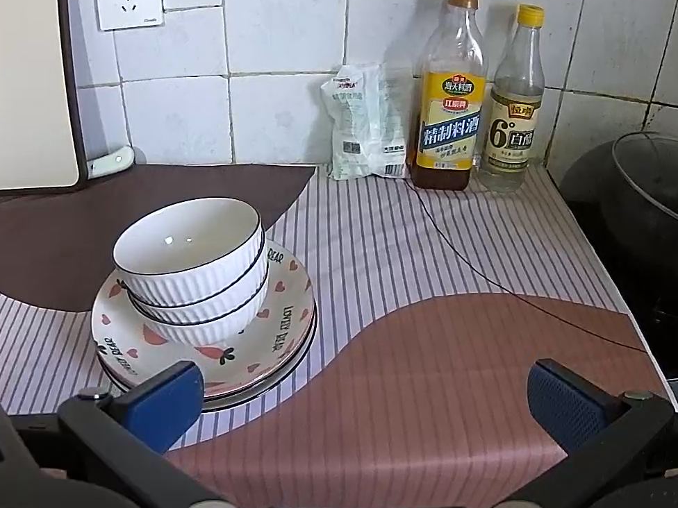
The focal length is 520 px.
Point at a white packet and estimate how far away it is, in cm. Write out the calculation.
Position in the image: (366, 98)
Opposite edges: (365, 64), (371, 174)
Size in the image = √((371 - 365)² + (174 - 64)²) = 110 px
Real size ≈ 13.9 cm
Depth = focal length · real size / size in the image = 520 · 13.9 / 110 = 65.7 cm
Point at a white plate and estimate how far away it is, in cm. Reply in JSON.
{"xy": [135, 352], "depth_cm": 39.6}
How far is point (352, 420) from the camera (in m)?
0.386
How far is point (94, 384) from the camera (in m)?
0.393
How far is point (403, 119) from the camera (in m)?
0.641
